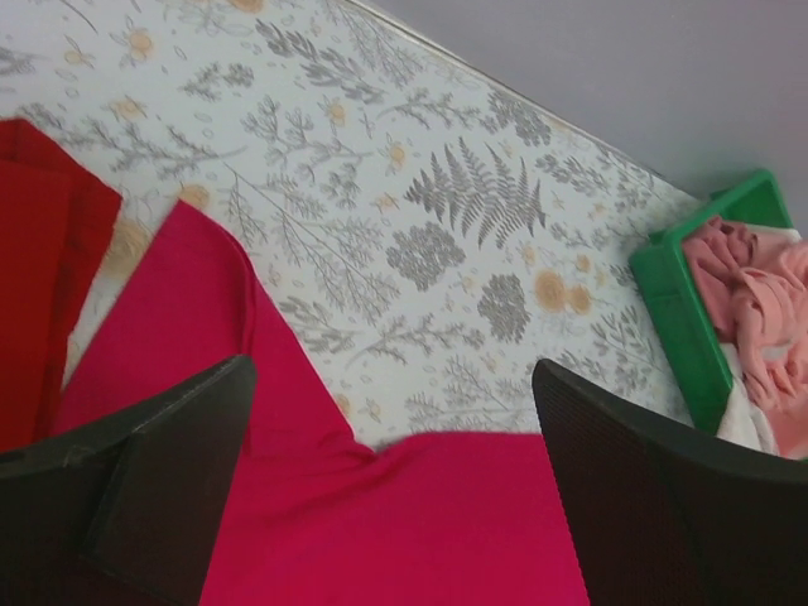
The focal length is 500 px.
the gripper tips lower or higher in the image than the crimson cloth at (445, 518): Higher
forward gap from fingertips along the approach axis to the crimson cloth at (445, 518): 0.04 m
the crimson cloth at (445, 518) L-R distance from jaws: Right 0.04 m
